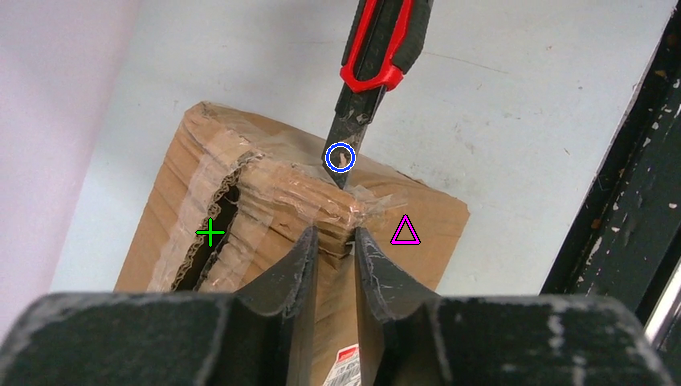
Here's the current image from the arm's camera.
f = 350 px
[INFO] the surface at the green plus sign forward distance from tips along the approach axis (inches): 0.6
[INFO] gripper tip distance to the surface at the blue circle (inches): 1.4
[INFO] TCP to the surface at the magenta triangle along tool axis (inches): 0.9
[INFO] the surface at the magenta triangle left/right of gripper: right
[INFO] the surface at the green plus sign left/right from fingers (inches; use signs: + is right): -2.5
